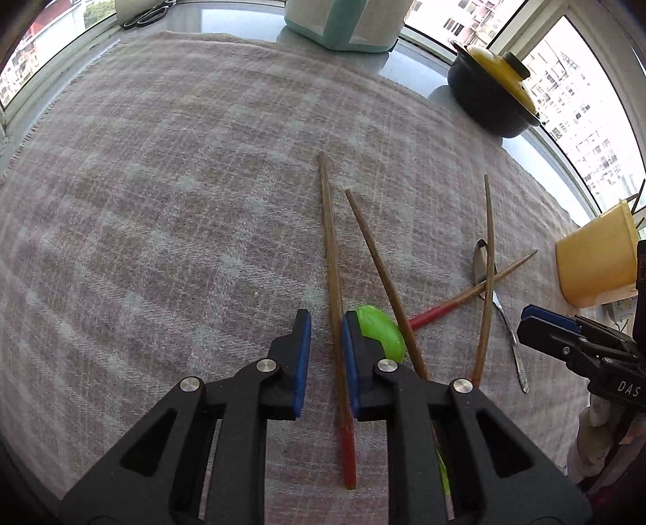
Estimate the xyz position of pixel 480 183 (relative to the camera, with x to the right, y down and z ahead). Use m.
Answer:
(0.160, -0.073, 0.212)

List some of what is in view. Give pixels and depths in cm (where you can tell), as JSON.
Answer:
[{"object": "yellow plastic cup", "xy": [597, 263]}, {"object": "green plastic spoon", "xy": [382, 329], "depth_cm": 12.9}, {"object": "checked cloth", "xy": [161, 201], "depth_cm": 12.5}]

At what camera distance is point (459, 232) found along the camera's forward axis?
7.06 inches

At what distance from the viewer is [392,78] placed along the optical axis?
0.240 meters

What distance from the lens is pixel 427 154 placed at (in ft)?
0.652

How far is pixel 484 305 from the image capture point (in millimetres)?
158

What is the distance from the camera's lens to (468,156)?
0.222 m

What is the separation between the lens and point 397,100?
0.217 meters

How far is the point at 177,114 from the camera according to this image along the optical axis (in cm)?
14.7

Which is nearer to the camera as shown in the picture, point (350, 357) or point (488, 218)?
point (350, 357)

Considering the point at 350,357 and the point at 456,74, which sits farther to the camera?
the point at 456,74

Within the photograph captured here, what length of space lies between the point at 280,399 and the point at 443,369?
122mm

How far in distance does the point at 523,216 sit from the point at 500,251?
0.093 metres

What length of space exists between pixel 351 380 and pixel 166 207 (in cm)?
13.4

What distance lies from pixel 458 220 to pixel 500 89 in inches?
8.25

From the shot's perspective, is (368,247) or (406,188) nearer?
(368,247)

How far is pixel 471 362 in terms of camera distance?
146 millimetres

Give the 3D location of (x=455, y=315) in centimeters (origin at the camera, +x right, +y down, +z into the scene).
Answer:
(9.2, 4.3, 15.4)
